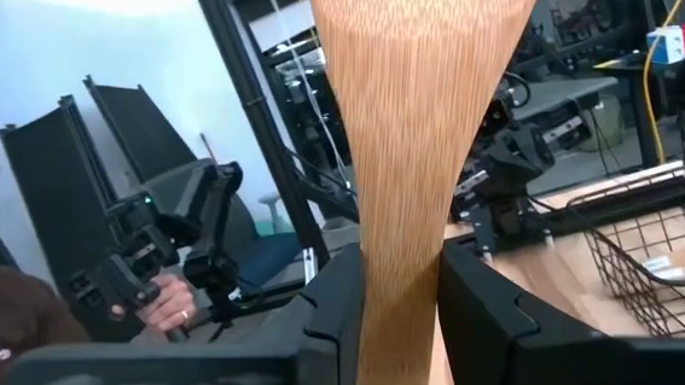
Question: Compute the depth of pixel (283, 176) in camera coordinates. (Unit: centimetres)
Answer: Looks like 75 cm.

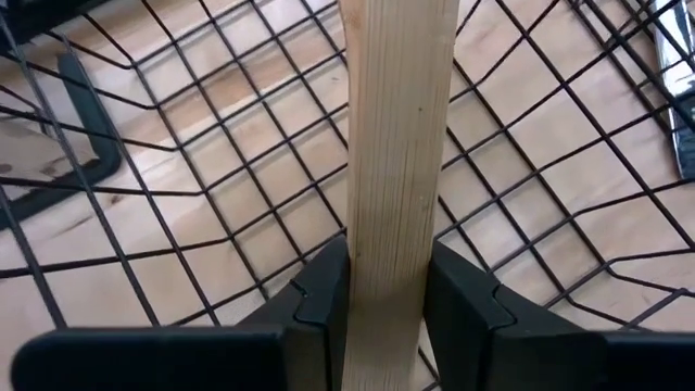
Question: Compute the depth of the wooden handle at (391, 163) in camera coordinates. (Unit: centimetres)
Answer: Looks like 8 cm.

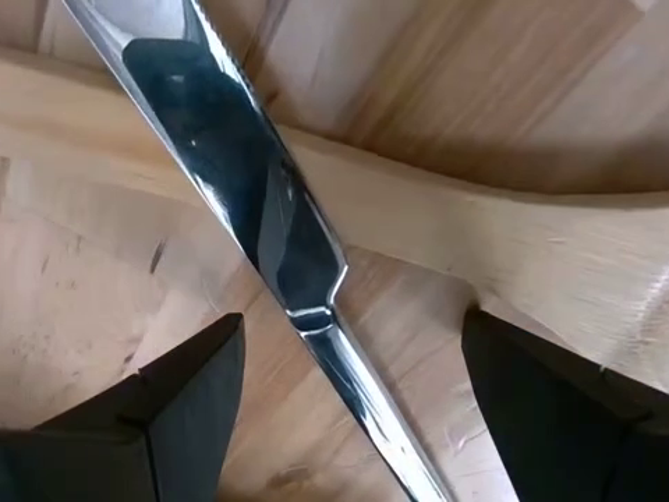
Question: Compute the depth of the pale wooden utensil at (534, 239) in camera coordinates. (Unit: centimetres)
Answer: Looks like 9 cm.

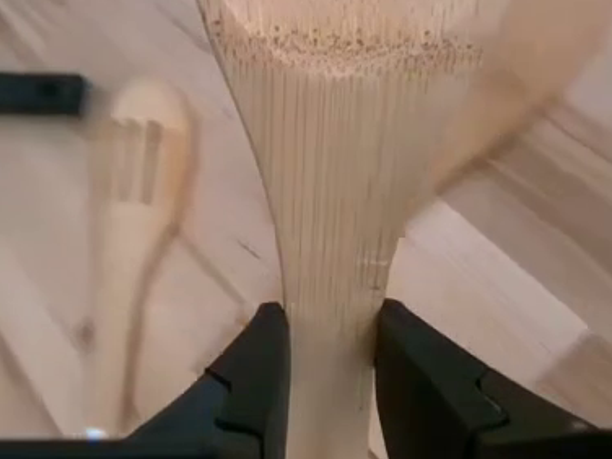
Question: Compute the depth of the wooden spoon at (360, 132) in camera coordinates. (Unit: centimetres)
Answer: Looks like 9 cm.

